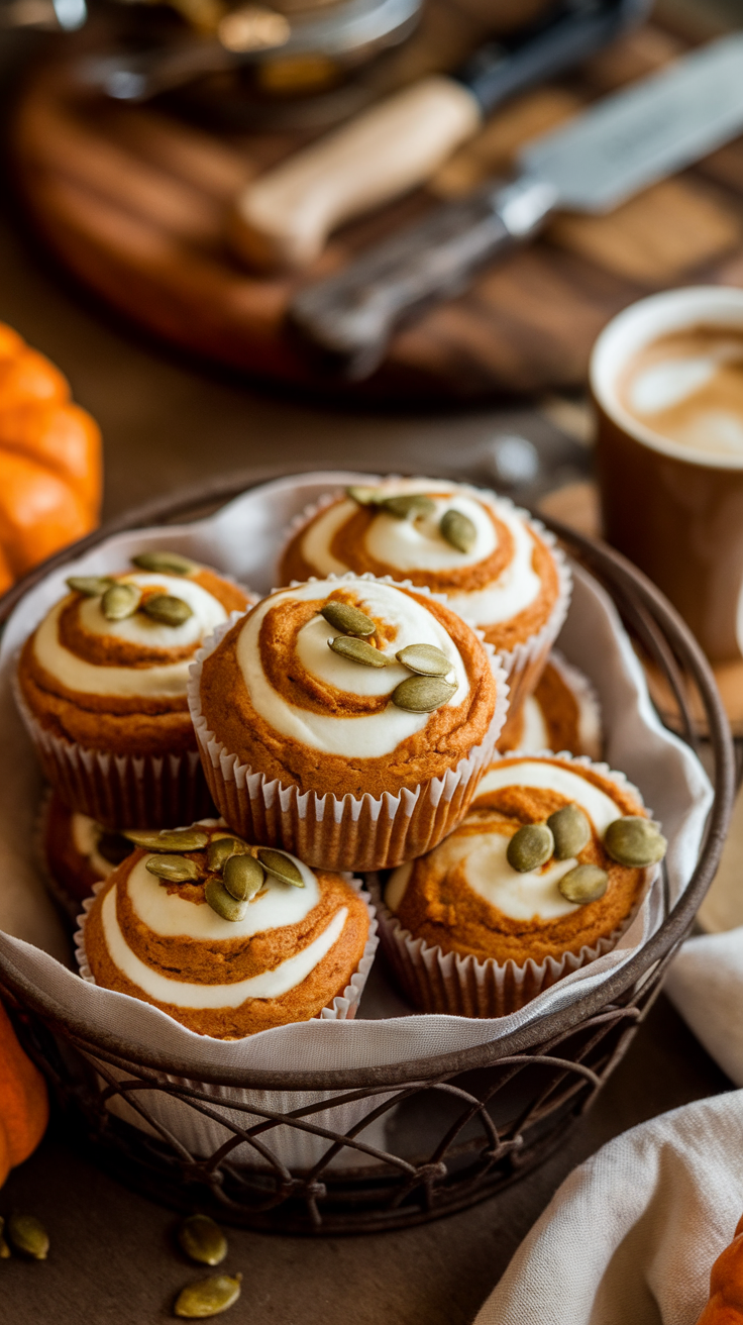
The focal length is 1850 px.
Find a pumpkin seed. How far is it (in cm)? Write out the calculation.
Pixel: (169, 839)
Opposite edges: (122, 835), (208, 840)
Apparent size = √((208 - 122)² + (840 - 835)²) = 86 px
Real size ≈ 2.0 cm
Depth = focal length · real size / apparent size = 1850 · 2.0 / 86 = 43.0 cm
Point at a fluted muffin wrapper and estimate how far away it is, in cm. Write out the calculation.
Pixel: (347, 814)
Opposite edges: (207, 780), (469, 801)
Apparent size = √((469 - 207)² + (801 - 780)²) = 263 px
Real size ≈ 6.0 cm
Depth = focal length · real size / apparent size = 1850 · 6.0 / 263 = 42.2 cm
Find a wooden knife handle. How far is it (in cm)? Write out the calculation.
Pixel: (413, 275)
Opposite edges: (305, 346), (548, 185)
Apparent size = √((548 - 305)² + (346 - 185)²) = 291 px
Real size ≈ 10.4 cm
Depth = focal length · real size / apparent size = 1850 · 10.4 / 291 = 66.1 cm
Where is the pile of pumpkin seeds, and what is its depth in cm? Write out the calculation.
Pixel: (215, 865)
Opposite edges: (123, 835), (302, 887)
Apparent size = √((302 - 123)² + (887 - 835)²) = 186 px
Real size ≈ 4.2 cm
Depth = focal length · real size / apparent size = 1850 · 4.2 / 186 = 41.8 cm
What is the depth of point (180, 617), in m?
0.450
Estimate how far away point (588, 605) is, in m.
0.508
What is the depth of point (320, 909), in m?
0.419
